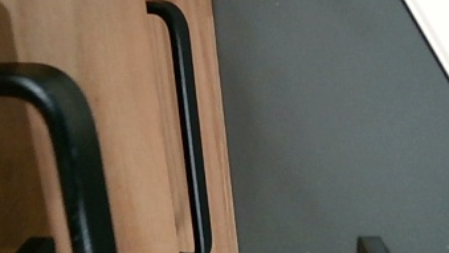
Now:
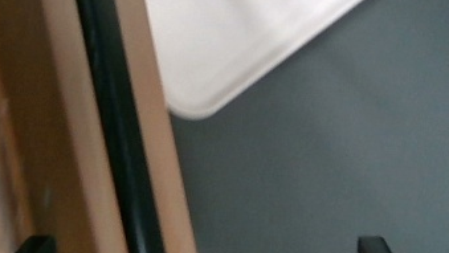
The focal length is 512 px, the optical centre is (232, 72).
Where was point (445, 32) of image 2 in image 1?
out of view
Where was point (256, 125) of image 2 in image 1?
out of view
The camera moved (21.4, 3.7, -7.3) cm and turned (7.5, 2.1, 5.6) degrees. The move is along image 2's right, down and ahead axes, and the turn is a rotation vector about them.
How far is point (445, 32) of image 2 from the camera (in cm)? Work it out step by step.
Same point in image 1: out of view, so can't triangulate
Depth by eye ≈ 37.1 cm
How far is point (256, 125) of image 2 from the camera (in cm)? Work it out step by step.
Same point in image 1: out of view, so can't triangulate
Depth by eye ≈ 42.3 cm
